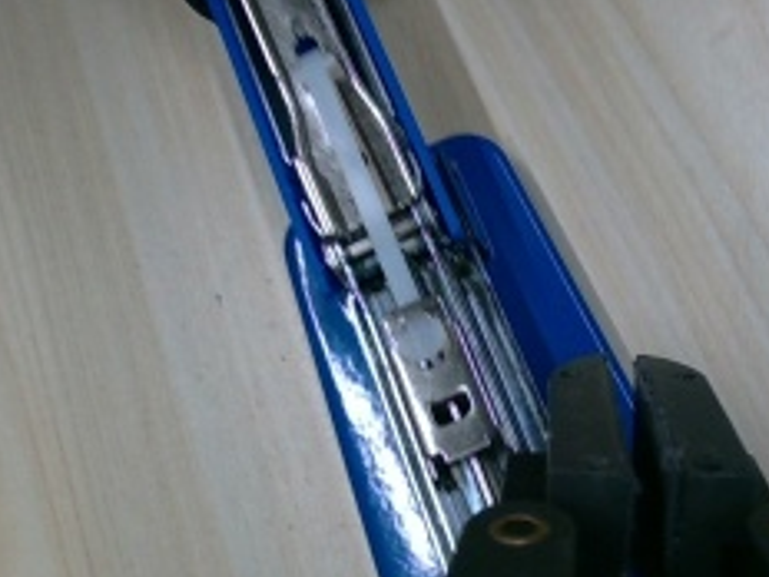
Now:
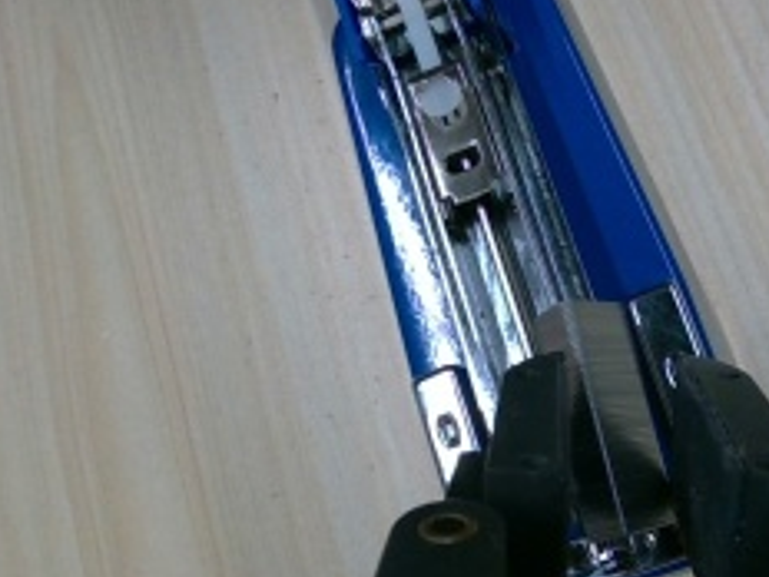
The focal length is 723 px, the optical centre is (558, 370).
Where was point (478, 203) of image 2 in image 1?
[471, 456]
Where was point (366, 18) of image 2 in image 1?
[329, 245]
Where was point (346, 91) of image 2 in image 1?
[303, 303]
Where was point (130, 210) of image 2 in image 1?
[49, 431]
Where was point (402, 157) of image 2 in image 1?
[372, 382]
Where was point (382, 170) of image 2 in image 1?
[349, 391]
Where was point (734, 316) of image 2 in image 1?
hidden
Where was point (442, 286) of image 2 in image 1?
[428, 535]
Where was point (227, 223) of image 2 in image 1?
[165, 444]
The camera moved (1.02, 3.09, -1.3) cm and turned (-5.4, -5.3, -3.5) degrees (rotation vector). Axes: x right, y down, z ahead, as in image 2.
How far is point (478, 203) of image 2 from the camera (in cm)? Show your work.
Match in image 1: (471, 456)
Lens distortion: small
Corrected for the turn = (471, 456) rotated by (5.4, 5.3, 3.5) degrees = (536, 384)
Parallax in y = 384 - 203 = 181 px
Pixels from centre = 384 - 370 = 14 px
Depth = (focal length · move down - pixels from centre · move ahead) / parallax = (723 · 3.09 - 14 · (-1.3)) / 181 = (2234.07 - (-18.2)) / 181 = 2252.27 / 181 = 12.4 cm
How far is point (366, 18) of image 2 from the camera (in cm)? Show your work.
Match in image 1: (329, 245)
Lens distortion: small
Corrected for the turn = (329, 245) rotated by (5.4, 5.3, 3.5) degrees = (407, 166)
Parallax in y = 166 - 18 = 148 px
Pixels from centre = 166 - 370 = -204 px
Depth = (focal length · move down - pixels from centre · move ahead) / parallax = (723 · 3.09 - (-204) · (-1.3)) / 148 = (2234.07 - 265.2) / 148 = 1968.87 / 148 = 13.3 cm
